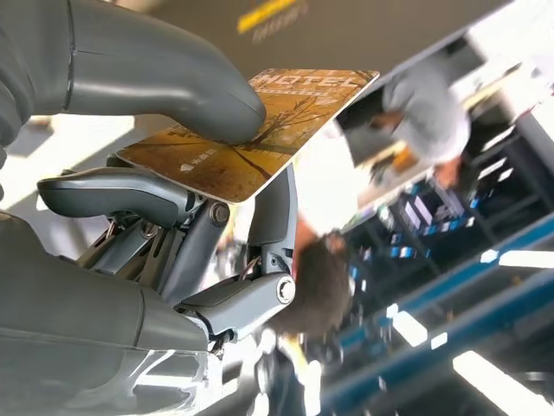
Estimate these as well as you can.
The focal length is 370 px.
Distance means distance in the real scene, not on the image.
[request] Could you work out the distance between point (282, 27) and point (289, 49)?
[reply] 3.0 cm
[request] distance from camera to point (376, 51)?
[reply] 33.0 cm
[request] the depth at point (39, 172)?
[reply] 58.4 cm
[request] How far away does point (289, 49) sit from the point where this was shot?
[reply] 35.4 cm
